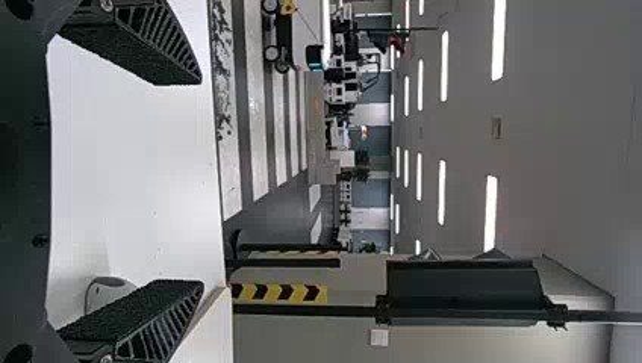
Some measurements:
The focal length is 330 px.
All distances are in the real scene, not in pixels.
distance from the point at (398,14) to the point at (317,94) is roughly 5.05 m
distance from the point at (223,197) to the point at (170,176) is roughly 2.10 m
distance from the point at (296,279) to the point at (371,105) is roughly 9.87 m
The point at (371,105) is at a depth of 11.62 m.
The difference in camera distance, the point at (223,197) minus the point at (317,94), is -4.82 m.
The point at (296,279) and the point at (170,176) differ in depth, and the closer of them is the point at (170,176).
